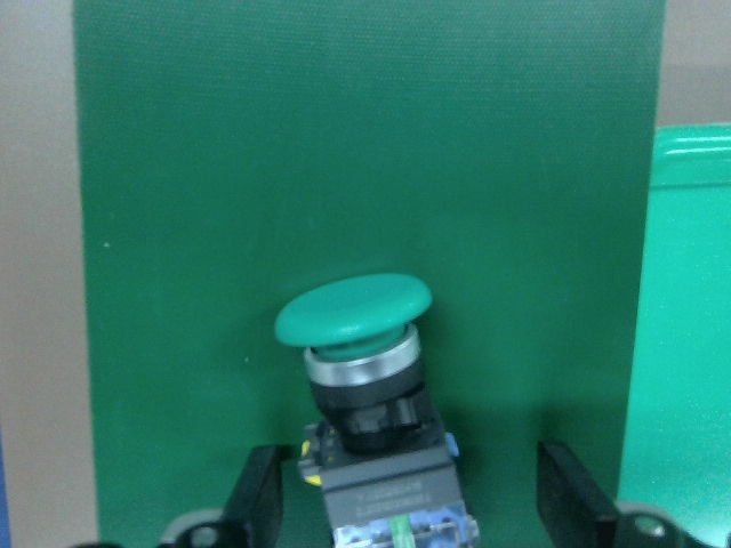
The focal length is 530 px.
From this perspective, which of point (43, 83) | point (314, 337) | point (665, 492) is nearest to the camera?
point (314, 337)

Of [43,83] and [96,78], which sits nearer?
[96,78]

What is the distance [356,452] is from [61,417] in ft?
0.475

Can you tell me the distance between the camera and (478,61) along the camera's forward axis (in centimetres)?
13.5

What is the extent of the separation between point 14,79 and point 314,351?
0.160m

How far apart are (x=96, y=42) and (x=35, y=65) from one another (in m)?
0.088

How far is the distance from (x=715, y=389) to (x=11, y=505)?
300mm

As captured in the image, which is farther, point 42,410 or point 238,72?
point 42,410

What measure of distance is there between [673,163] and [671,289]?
0.053m

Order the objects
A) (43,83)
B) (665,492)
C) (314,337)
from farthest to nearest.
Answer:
(665,492)
(43,83)
(314,337)

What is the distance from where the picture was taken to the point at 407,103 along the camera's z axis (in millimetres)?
136

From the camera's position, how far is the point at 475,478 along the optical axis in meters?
0.151

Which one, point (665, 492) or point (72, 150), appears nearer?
point (72, 150)

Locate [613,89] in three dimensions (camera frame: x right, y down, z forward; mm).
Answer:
(63, -48, 137)

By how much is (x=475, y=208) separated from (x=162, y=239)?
8.2 cm

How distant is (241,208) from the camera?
0.451ft

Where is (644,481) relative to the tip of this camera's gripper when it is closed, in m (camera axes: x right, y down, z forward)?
(0.109, 0.033, 0.071)

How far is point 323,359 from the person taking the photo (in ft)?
0.441

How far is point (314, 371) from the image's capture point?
0.134 metres

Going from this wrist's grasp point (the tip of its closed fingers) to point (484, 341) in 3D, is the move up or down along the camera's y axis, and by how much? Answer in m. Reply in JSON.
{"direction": "up", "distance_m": 0.039}

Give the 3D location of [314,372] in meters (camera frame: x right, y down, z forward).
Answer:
(-0.013, 0.025, 0.134)

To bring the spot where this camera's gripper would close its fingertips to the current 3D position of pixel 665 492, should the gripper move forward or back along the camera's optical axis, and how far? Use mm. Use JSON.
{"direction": "forward", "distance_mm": 72}

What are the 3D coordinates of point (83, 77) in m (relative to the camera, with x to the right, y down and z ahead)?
(-0.070, -0.049, 0.131)

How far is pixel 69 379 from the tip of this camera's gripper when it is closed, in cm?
14.2

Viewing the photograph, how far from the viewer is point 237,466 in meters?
0.147

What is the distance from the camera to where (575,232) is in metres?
0.141

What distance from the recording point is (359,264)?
0.141m
